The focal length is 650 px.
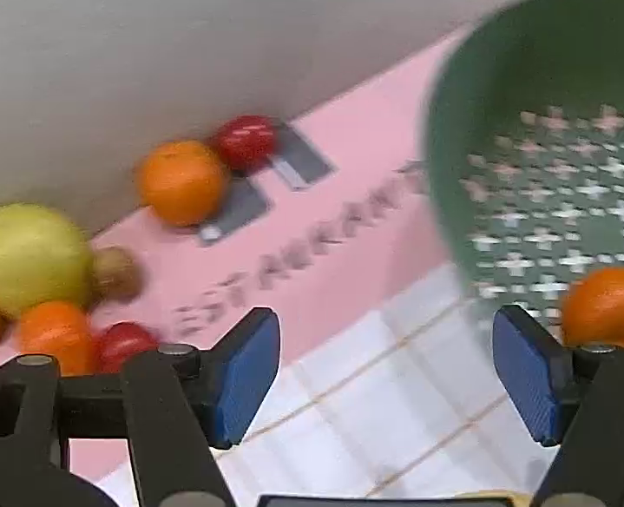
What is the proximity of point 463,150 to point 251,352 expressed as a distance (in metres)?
0.212

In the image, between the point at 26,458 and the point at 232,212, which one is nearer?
the point at 26,458

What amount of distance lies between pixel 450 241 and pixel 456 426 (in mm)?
91

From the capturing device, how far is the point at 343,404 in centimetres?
28.4

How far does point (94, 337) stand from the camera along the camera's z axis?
0.967ft

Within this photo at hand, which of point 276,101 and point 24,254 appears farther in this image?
point 276,101

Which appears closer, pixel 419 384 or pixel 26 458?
pixel 26 458

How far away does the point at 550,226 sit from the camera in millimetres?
312

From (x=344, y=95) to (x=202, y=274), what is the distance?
14.2 centimetres

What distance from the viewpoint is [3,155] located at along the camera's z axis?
1.029 feet

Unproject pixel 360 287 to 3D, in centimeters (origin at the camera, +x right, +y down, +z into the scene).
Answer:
(2.3, 1.6, 31.0)

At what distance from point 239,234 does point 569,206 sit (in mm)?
172

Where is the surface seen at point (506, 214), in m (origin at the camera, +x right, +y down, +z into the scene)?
(0.098, -0.018, 0.317)

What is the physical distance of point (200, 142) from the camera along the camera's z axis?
0.363 meters

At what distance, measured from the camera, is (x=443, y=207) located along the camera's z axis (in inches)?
9.95

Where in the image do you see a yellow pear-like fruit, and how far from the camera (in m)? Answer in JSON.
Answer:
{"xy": [27, 259], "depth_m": 0.302}

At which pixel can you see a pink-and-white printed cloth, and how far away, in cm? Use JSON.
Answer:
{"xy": [364, 393], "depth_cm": 28.5}

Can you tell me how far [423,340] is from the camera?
292 millimetres

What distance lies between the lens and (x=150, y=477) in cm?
7.2
